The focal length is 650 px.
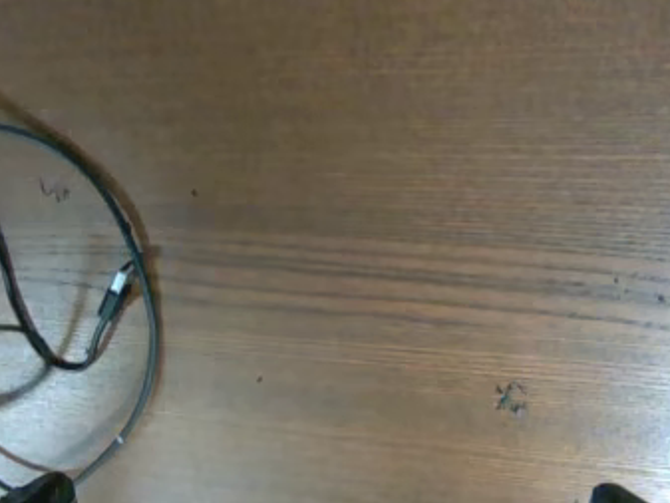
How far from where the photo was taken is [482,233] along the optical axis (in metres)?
0.26

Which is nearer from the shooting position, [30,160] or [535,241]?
[535,241]

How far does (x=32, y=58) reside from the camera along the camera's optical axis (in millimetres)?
281

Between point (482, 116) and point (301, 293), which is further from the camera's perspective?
point (301, 293)

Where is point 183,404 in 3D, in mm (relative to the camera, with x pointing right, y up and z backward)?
(-78, -80, -333)

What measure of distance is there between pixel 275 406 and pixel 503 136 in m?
0.17

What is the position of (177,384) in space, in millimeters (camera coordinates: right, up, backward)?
(-80, -68, -329)

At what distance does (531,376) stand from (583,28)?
0.14 m

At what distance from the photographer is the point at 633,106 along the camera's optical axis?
0.741 ft

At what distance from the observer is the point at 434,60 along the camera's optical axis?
0.780 ft

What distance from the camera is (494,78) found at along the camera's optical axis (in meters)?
0.23

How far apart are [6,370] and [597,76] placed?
33.1 cm

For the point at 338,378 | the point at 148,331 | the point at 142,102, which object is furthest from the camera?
the point at 148,331

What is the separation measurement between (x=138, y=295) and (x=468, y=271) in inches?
6.25

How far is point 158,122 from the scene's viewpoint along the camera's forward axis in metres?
0.28

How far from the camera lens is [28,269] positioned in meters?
0.33

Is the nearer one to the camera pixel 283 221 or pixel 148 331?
pixel 283 221

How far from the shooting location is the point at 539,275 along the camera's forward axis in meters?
0.26

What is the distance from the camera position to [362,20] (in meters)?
0.24

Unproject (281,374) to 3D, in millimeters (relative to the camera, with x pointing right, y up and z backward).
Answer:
(-26, -59, -309)

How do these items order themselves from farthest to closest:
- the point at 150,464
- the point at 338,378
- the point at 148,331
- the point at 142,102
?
the point at 150,464
the point at 148,331
the point at 338,378
the point at 142,102

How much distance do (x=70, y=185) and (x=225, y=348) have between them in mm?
105

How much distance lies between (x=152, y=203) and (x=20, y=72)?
80 mm
